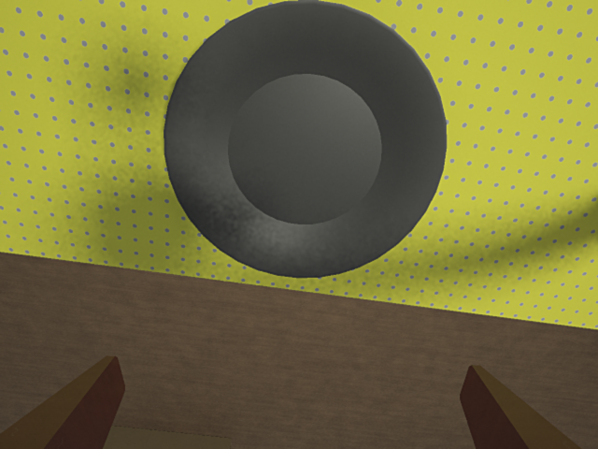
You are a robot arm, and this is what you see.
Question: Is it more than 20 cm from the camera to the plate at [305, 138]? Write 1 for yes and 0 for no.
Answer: 1

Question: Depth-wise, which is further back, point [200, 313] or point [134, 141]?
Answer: Point [200, 313].

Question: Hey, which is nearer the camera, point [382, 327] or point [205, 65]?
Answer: Point [205, 65].

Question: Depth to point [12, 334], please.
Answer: 154.0 cm.

